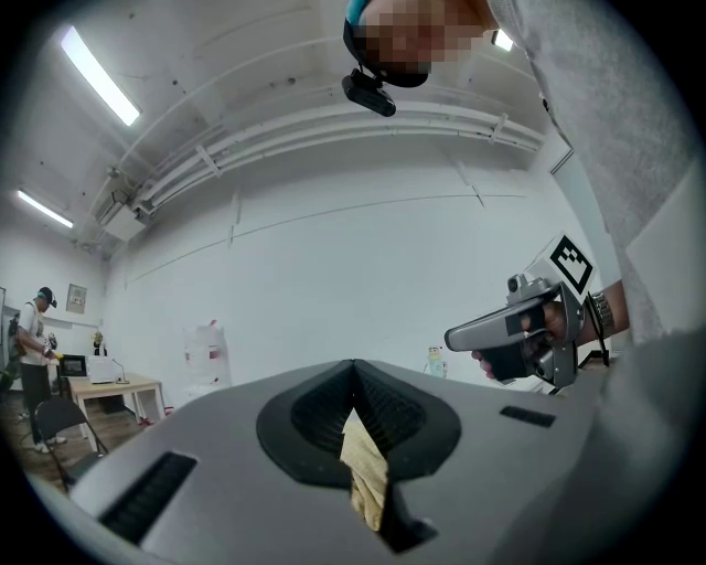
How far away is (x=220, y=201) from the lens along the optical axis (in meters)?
1.55

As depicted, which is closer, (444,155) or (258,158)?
(258,158)

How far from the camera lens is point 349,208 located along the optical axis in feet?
4.54

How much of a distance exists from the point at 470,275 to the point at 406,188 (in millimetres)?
971

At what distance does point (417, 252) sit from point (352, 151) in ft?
4.54

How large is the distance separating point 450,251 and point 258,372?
177.5 centimetres

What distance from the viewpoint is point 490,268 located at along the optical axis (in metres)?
1.18

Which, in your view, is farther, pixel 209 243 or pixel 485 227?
pixel 209 243

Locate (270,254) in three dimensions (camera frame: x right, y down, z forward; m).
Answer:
(-0.680, -0.227, 1.310)

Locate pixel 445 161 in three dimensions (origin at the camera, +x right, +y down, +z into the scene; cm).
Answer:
(106.2, -137.2, 152.5)

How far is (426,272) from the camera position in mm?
1199

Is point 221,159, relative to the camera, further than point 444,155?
No

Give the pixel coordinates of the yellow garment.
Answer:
[364, 469]

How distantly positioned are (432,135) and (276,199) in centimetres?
218.5

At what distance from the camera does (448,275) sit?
118.3cm

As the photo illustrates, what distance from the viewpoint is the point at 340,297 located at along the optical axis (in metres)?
1.19

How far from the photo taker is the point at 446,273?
1188mm

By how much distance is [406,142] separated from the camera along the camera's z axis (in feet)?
5.37
